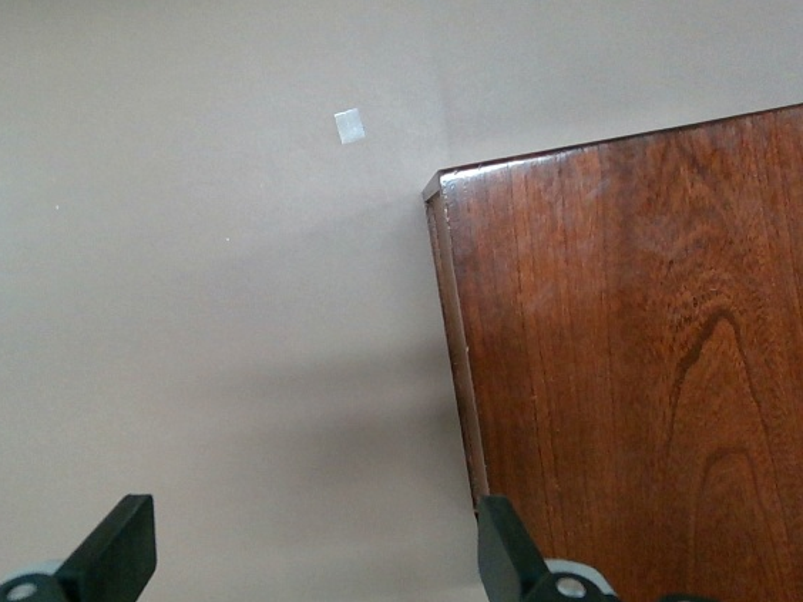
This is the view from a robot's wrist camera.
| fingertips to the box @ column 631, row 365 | 18.5 cm right, 0.6 cm up and 18.0 cm forward |
